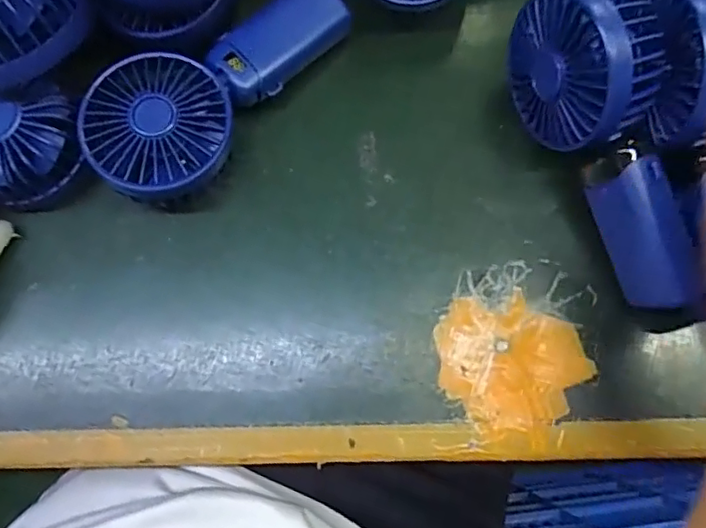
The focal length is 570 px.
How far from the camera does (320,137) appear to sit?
368mm

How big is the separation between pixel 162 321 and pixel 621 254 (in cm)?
26.9

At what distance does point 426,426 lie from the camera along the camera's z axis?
1.085ft

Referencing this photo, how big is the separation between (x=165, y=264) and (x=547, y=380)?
0.238m

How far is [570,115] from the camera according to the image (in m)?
0.323

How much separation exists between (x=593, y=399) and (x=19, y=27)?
0.382m

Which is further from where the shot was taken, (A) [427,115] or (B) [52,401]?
(A) [427,115]

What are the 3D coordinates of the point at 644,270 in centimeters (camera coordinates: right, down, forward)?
(15.8, 0.4, 32.3)

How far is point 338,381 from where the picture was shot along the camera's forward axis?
33.5cm

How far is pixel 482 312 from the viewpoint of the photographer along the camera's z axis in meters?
0.346

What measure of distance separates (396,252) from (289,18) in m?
0.162

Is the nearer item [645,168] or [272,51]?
[645,168]

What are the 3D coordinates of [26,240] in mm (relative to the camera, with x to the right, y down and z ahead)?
(-203, -15, 341)

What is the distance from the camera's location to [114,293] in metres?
0.341

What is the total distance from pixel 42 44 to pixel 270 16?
0.138 meters

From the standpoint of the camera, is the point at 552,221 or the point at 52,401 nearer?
the point at 52,401

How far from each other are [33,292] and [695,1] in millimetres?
396

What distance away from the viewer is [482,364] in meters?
0.338

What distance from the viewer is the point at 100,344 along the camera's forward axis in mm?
332

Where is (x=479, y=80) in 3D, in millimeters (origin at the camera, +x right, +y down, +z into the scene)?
(83, -122, 386)

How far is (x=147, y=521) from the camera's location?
1.245ft
